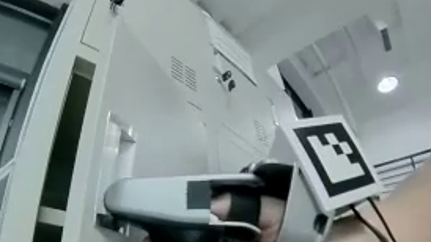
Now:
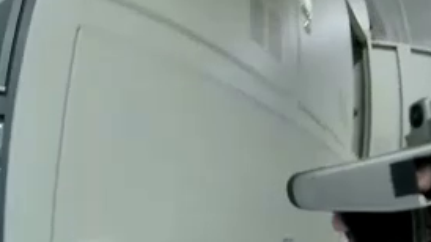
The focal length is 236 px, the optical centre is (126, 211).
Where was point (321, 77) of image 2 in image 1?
out of view
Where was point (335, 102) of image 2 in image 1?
out of view
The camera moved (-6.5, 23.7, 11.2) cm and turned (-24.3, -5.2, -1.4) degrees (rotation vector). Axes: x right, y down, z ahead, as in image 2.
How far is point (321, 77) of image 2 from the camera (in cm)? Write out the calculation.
Match in image 1: out of view, so can't triangulate
Estimated depth ≈ 29.4 cm
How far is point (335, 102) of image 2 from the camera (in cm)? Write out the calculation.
Match in image 1: out of view, so can't triangulate
Estimated depth ≈ 33.2 cm
